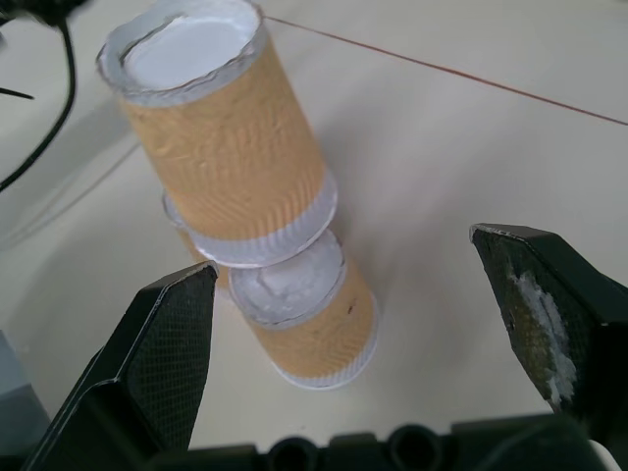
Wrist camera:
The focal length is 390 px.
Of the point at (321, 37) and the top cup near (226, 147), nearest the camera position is the top cup near (226, 147).
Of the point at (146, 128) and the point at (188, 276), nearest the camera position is the point at (188, 276).
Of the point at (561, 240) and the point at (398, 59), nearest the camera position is the point at (561, 240).
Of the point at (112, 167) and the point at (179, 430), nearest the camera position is the point at (179, 430).
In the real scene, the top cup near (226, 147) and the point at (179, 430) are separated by 0.074 m, point to point.
